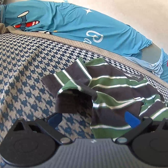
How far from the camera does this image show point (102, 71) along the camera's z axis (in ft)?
0.937

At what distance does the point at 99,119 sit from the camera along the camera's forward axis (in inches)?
6.66

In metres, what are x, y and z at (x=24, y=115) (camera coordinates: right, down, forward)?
(-0.112, 0.055, 0.146)

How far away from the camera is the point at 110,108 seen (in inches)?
6.92

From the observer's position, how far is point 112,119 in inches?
6.75

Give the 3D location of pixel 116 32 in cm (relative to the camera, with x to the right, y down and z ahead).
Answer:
(14.1, -23.5, 37.1)

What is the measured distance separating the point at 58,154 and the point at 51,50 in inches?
12.62

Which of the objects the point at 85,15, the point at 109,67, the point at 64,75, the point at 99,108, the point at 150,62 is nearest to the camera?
the point at 99,108

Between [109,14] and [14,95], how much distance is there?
0.518 metres

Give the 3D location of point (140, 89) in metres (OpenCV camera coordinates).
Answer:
(0.185, 0.018, 0.280)

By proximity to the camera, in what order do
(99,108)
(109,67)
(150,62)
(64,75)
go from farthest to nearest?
(150,62) → (109,67) → (64,75) → (99,108)

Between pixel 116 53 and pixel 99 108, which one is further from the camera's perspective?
pixel 116 53

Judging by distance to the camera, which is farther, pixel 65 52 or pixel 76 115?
pixel 65 52

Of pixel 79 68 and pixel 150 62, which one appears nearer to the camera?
pixel 79 68

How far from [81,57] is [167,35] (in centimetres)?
57.5

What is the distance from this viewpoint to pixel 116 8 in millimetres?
363

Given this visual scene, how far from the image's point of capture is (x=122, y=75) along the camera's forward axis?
0.309 meters

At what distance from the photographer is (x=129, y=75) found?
1.151 feet

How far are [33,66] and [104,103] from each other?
0.208 metres

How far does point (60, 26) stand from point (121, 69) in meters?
0.324

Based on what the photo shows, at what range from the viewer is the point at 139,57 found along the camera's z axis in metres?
0.416

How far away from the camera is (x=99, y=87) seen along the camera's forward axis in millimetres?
239

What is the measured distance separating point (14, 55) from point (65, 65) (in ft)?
0.599
